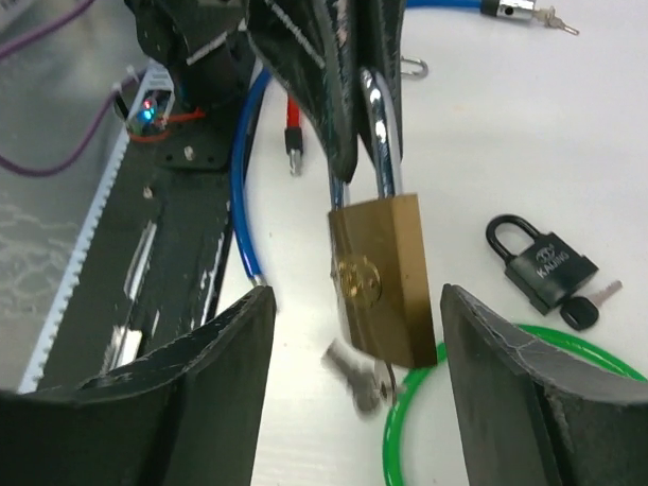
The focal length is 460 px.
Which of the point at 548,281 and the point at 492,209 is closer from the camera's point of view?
the point at 548,281

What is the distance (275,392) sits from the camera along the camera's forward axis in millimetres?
342

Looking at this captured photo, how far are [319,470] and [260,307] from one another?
0.23m

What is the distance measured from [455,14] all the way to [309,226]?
1.100 ft

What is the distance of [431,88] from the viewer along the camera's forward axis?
478 mm

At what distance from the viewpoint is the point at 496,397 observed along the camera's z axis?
8.7cm

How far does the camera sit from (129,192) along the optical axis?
43.6 cm

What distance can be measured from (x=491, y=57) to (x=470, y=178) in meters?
0.17

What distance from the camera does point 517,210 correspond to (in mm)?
398

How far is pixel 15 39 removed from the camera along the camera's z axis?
1.818ft

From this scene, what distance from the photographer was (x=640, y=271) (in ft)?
1.18

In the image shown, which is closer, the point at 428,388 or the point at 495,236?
the point at 428,388

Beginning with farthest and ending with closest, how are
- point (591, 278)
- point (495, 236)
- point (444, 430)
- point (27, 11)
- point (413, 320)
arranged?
1. point (27, 11)
2. point (495, 236)
3. point (591, 278)
4. point (444, 430)
5. point (413, 320)

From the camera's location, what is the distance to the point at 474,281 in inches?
14.53

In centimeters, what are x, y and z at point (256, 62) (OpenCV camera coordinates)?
(-7.3, -19.9, 51.1)

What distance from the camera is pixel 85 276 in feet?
1.30

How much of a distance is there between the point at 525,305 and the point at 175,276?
28.8cm

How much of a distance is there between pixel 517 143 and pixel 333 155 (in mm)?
342

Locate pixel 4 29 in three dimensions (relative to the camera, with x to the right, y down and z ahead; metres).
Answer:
(-0.371, -0.250, 0.565)

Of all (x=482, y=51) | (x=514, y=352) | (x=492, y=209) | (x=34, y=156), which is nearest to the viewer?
(x=514, y=352)

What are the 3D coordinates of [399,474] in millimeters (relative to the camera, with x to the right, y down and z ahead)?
(50, 154, 300)

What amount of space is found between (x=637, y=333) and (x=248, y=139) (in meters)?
0.39

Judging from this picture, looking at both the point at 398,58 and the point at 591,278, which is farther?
the point at 591,278
